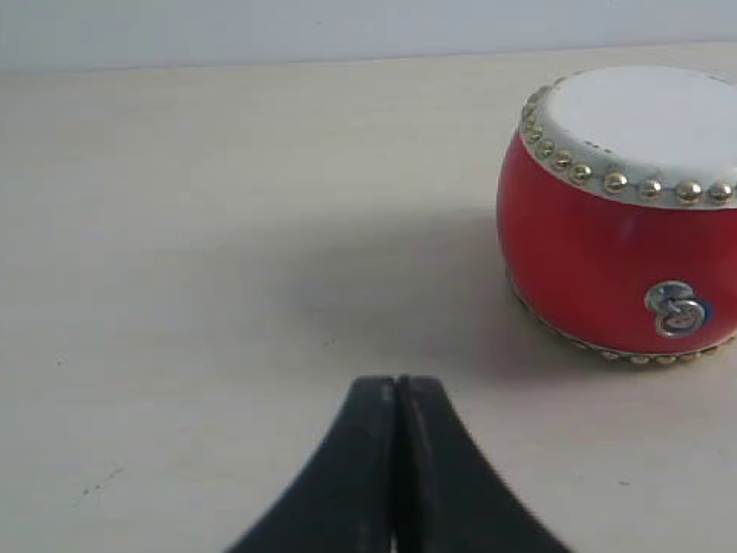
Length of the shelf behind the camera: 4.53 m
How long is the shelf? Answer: 4.53 m
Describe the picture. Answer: A red drum with a white top and gold studs sits on a pale surface, with dark gripper fingers at the bottom of the view.
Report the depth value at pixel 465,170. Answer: About 489 millimetres.
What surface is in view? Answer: A pale, light-coloured tabletop
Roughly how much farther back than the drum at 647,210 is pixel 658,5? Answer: About 314 millimetres.
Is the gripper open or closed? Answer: The gripper looks closed, with its fingers together.
